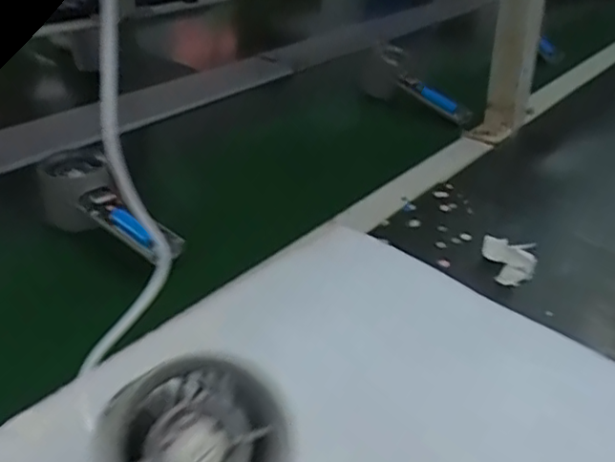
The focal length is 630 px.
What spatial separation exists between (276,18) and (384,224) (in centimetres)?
111.9

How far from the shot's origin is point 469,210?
0.596 m

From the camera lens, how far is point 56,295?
56.0 centimetres

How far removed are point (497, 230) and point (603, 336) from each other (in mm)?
135

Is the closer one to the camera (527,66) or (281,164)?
(527,66)

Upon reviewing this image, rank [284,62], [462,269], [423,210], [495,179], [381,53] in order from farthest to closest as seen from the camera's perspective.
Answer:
[284,62] → [381,53] → [495,179] → [423,210] → [462,269]

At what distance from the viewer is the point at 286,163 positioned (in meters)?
0.862

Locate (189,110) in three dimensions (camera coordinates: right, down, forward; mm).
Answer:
(-163, -167, 864)

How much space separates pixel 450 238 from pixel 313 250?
13.1 centimetres

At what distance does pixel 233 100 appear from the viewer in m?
0.863

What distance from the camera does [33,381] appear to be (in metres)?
0.533

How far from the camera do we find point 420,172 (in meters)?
0.669

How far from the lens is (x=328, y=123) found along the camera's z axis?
84.6 cm

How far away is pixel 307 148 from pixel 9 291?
1.410 feet

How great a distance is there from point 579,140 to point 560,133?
37mm

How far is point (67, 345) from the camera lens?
546 millimetres

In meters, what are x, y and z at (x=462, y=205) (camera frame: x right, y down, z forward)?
(0.150, -0.024, 0.603)

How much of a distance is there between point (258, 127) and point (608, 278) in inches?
19.54

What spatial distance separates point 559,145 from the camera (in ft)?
3.327

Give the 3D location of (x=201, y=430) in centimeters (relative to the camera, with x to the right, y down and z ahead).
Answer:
(-3.4, 6.3, 19.8)

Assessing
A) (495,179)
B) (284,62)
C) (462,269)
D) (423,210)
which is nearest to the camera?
(462,269)

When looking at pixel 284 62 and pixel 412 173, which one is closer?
pixel 412 173
